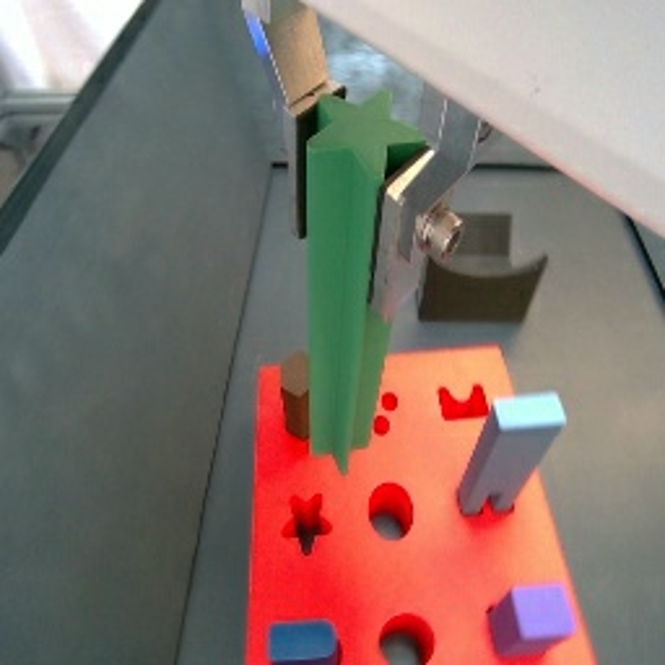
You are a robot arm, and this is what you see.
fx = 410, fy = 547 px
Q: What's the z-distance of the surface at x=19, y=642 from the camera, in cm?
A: roughly 24.8cm
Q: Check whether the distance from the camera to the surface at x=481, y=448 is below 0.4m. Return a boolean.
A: true
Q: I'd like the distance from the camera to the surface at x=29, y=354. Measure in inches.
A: roughly 11.8in
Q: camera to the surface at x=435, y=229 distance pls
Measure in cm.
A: roughly 10.7cm
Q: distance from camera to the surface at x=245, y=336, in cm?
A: roughly 46.9cm
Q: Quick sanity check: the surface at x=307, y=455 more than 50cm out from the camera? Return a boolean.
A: false
